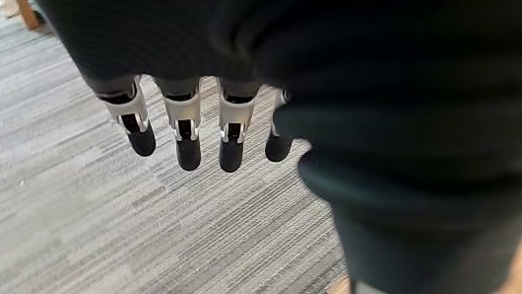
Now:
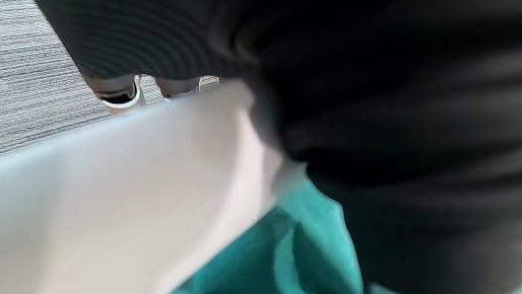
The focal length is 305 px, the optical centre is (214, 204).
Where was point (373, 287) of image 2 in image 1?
on the gripper
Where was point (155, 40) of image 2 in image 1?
on the gripper
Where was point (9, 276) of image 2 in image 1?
out of view
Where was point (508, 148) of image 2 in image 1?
on the gripper
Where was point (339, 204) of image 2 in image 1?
on the gripper
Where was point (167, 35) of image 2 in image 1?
on the gripper
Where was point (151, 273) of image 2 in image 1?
out of view
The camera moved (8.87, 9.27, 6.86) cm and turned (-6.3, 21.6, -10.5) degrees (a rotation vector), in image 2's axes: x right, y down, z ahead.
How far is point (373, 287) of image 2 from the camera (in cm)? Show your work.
In image 1: it moves with the camera, so can't triangulate
Estimated depth ≈ 6.5 cm
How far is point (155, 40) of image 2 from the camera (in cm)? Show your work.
In image 1: it moves with the camera, so can't triangulate
Estimated depth ≈ 7.8 cm
